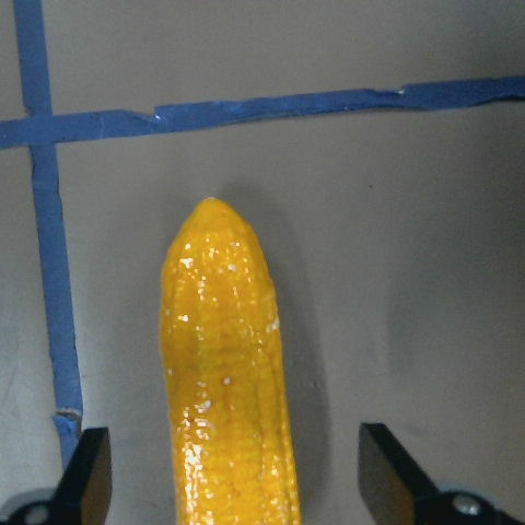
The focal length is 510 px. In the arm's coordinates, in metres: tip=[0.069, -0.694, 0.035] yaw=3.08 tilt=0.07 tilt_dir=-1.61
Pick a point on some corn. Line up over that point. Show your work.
Corn: pixel (225, 361)
Going straight down, the gripper lands at: (233, 449)
Gap right in the image ~ -0.002 m
Gap up in the image ~ 0.029 m
Image right, in the arm's axes = (cos(yaw), sin(yaw)) = (cos(3.08), sin(3.08)) = (-0.998, 0.062)
Image up, in the arm's axes = (-sin(yaw), cos(yaw)) = (-0.062, -0.998)
Move = gap right * image right + gap up * image up = -0.002 * (-0.998, 0.062) + 0.029 * (-0.062, -0.998) = (0.000, -0.029) m
Goal = tip + move = (0.069, -0.694) + (0.000, -0.029) = (0.069, -0.723) m
Distance to move = sqrt(0.000**2 + (-0.029)**2) = 0.029 m
Already lined up (within 0.02 m)? 0.029 >= 0.02, so no
